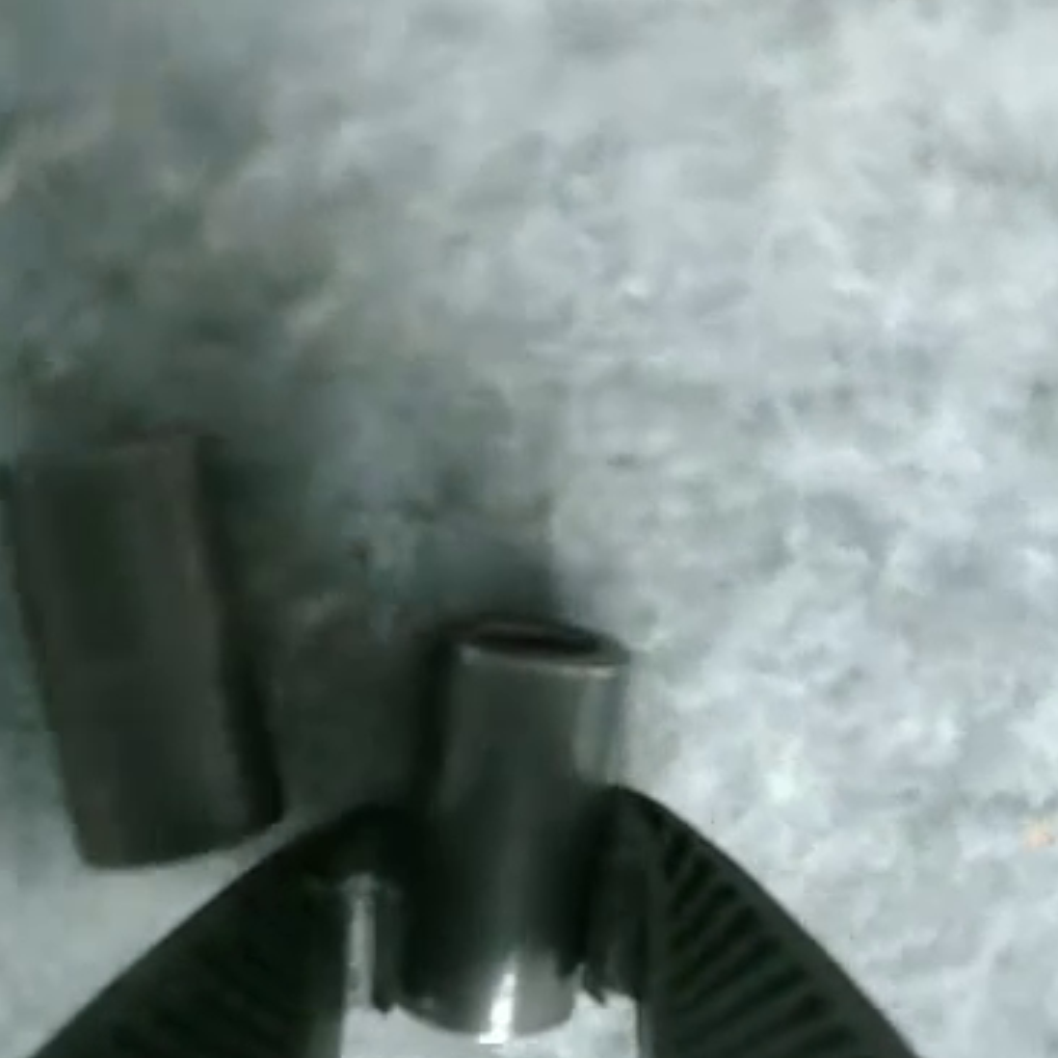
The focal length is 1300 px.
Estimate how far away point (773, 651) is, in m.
0.124
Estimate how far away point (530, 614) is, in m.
0.122
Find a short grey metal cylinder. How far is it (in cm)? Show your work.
Pixel: (504, 839)
Edges: (415, 814), (600, 846)
Span in the image = √((600 − 415)² + (846 − 814)²) = 188 px
Actual span ≈ 1.6 cm
Depth = focal length × actual span / span in the image = 1300 × 1.6 / 188 = 11.1 cm
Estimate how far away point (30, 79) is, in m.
0.112
